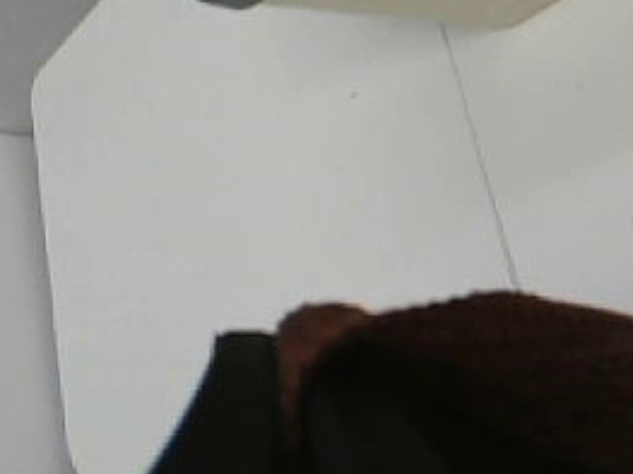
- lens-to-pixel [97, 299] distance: 1.130 metres
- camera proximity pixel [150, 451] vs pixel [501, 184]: Pixel [501, 184]
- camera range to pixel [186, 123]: 1.020 metres
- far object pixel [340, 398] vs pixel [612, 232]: Pixel [612, 232]
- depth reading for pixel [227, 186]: 0.965 metres
